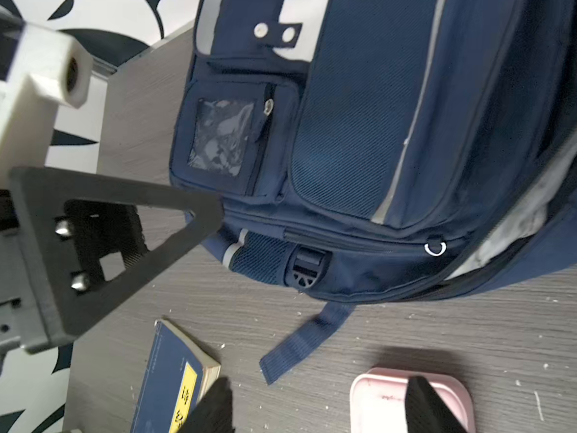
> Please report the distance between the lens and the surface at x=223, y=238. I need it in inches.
14.9 in.
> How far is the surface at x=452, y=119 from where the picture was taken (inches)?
8.1 in.
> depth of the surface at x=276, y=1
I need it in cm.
33.2 cm.
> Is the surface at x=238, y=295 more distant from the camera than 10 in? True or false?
True.
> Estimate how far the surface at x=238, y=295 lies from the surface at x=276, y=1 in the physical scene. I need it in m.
0.311 m.
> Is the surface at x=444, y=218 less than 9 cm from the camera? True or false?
False.
